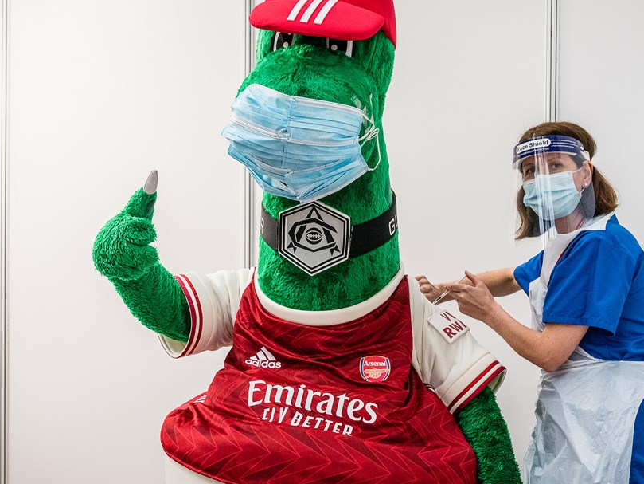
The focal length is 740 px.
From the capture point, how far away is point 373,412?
121 cm

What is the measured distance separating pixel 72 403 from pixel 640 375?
1.94 meters

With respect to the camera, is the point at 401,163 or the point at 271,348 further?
the point at 401,163

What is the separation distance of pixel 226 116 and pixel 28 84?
77cm

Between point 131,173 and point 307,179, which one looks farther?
point 131,173

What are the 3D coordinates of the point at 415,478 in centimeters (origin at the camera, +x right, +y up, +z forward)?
(15, -38, 118)

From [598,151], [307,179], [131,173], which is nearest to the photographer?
[307,179]

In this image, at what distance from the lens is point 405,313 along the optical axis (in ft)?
4.38

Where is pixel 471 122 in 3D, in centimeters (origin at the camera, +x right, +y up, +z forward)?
(45, 36, 217)

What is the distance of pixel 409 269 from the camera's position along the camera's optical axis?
2.26 m

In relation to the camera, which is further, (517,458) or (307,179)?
(517,458)

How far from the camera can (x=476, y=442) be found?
1324 millimetres

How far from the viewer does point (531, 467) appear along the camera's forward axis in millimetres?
1439

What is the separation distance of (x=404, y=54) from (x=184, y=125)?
0.77m

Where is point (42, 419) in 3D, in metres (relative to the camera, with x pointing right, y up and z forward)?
(-0.99, -0.63, 2.66)

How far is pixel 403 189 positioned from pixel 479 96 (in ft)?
1.17

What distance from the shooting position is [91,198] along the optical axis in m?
2.60

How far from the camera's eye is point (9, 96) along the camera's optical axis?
8.73 ft

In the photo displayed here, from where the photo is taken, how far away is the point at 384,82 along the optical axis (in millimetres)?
1276

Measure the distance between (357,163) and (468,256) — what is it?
3.68 ft

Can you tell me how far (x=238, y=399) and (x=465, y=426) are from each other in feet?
1.38

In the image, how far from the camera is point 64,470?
264 cm

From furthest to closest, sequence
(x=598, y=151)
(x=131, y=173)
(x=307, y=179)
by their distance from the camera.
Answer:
(x=131, y=173) → (x=598, y=151) → (x=307, y=179)
